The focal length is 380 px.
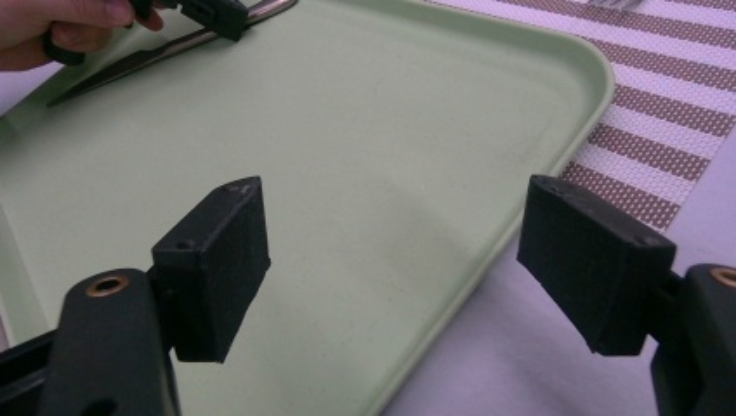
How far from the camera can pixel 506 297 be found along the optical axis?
131mm

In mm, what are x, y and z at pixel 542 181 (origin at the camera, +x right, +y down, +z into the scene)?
(44, -7, 95)

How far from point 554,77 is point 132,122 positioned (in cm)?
26.4

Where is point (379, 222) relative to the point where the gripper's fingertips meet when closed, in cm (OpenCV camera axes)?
(-0.4, 0.0, 4.8)

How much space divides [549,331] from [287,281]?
10.0 cm

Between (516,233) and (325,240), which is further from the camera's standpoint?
(325,240)

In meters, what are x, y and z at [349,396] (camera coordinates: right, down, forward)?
(-0.006, 0.064, 0.128)

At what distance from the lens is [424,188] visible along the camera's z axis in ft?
0.530

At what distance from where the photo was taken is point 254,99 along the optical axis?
0.231m

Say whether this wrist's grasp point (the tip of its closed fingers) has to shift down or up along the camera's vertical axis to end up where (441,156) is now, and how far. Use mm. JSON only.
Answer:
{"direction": "up", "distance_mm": 29}

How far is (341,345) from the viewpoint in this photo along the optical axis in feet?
0.455

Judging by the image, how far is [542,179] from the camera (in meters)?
0.096

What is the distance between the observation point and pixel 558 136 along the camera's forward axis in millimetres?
154

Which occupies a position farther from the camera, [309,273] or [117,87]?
[117,87]

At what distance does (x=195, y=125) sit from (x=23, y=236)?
0.126m

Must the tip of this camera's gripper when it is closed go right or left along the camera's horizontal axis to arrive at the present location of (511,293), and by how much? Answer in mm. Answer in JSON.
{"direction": "right", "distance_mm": 41}

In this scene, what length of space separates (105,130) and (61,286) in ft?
0.395

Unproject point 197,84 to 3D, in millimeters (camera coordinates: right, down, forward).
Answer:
(-118, -86, 261)

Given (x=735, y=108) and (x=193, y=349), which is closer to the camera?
(x=193, y=349)

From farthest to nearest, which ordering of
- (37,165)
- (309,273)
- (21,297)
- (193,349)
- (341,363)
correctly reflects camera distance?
(37,165) > (21,297) > (309,273) > (341,363) > (193,349)

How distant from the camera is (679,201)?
131mm

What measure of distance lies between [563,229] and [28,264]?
276mm

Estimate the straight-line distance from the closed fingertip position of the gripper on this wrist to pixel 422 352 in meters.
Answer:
0.042

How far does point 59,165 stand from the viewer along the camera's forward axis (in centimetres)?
26.1

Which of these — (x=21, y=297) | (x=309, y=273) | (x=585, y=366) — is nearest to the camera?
(x=585, y=366)

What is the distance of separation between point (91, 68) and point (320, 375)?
33.4 centimetres

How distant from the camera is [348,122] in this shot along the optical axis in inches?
7.70
